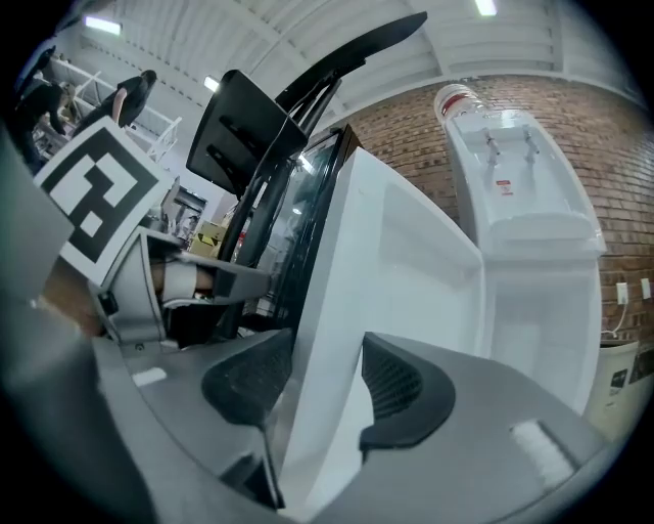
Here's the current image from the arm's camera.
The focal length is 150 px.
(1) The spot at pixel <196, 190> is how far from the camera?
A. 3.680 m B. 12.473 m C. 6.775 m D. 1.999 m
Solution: A
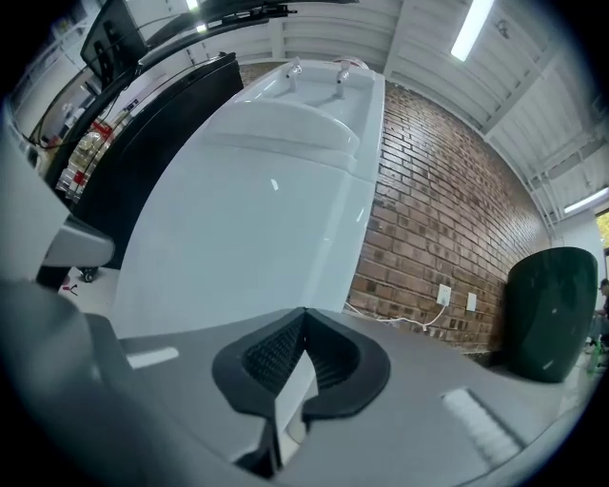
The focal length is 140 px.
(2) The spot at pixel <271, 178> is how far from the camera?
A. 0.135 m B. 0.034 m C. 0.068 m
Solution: A
